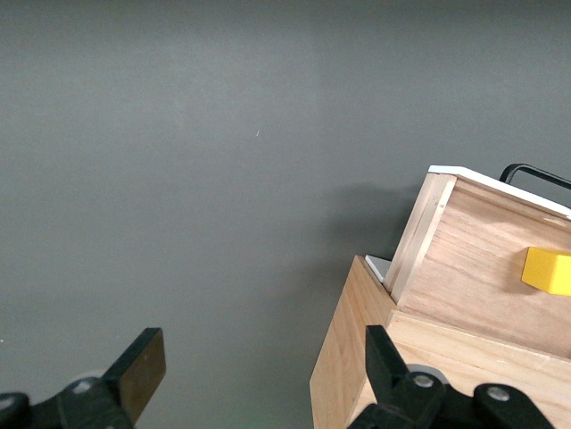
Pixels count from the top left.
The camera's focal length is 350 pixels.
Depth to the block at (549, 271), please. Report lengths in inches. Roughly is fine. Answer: Around 17 in.
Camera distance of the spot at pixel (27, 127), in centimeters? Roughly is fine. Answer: Somewhere near 53 cm.
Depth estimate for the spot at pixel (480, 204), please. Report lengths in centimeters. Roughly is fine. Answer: The depth is 44 cm.
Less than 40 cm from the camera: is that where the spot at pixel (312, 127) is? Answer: no
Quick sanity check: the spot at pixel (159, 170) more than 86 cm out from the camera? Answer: no
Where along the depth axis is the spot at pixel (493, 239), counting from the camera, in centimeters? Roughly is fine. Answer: 45 cm from the camera.
